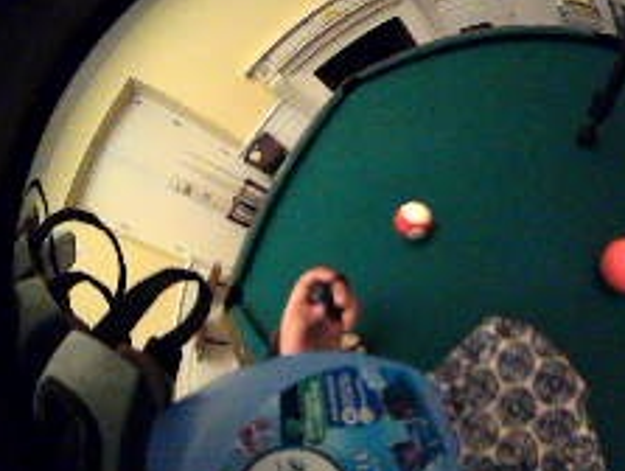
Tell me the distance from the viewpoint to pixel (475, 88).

373 millimeters.

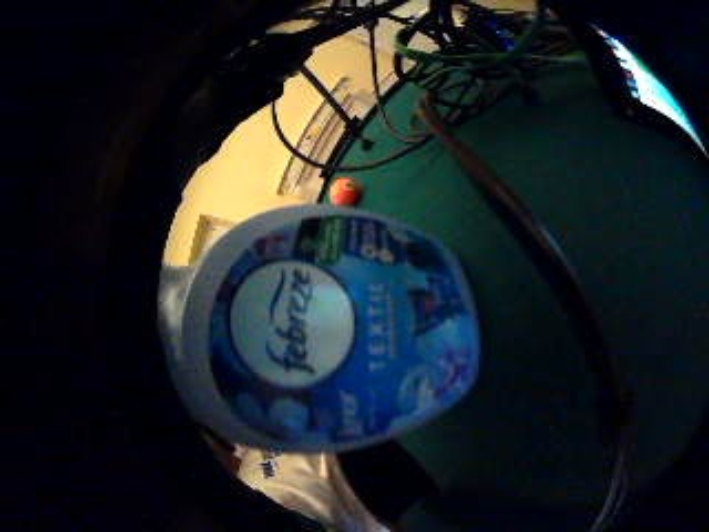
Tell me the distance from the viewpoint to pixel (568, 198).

66 millimeters.

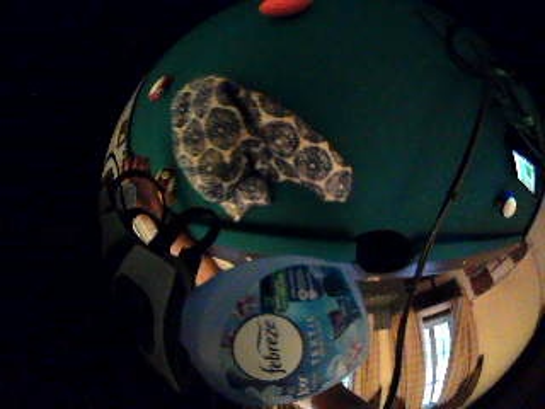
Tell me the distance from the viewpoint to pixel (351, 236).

234 millimeters.

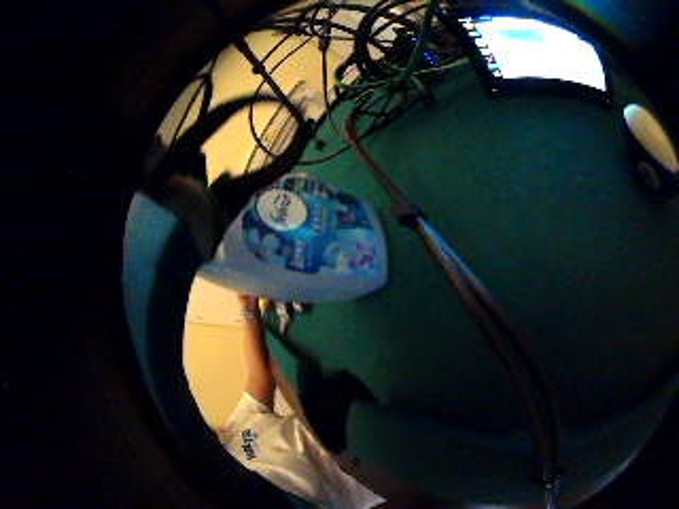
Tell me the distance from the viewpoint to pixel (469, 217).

99 millimeters.

